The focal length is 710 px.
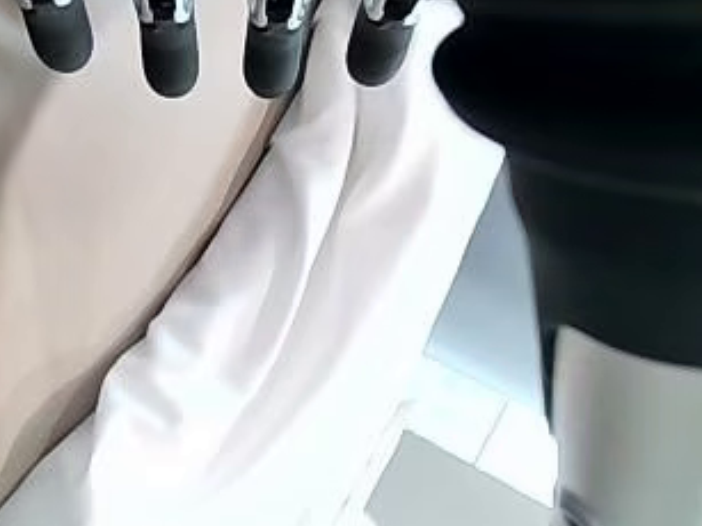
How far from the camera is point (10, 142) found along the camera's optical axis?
23.6cm

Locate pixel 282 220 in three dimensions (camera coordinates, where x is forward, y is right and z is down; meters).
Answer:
(0.358, -0.035, -0.021)

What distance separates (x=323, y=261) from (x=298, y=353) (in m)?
0.051

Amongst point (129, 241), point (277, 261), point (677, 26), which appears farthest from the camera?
point (277, 261)

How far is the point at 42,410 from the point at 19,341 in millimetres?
44

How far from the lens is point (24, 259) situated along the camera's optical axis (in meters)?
0.258

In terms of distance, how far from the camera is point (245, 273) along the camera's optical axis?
35.2 centimetres

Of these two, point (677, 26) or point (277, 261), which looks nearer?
point (677, 26)

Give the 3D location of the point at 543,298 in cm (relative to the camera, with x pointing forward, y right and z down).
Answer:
(8.0, 2.0, 0.4)

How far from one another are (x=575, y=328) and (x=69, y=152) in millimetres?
221

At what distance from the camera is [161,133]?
0.290 m

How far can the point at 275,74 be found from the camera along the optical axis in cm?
17.5

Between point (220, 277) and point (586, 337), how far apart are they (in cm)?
28.5

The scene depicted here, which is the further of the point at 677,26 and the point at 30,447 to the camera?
the point at 30,447

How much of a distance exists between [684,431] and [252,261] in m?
0.289

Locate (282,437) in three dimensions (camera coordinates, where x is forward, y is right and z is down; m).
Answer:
(0.385, -0.037, 0.094)

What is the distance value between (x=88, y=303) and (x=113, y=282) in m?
0.014

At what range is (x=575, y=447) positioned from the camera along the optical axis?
0.087 metres

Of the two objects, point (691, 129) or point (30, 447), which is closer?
point (691, 129)

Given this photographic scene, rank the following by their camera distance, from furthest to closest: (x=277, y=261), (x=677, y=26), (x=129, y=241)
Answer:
(x=277, y=261) > (x=129, y=241) > (x=677, y=26)

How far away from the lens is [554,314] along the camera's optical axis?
3.09 inches

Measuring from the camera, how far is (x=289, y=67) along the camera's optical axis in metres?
0.177

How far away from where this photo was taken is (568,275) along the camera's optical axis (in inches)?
2.91
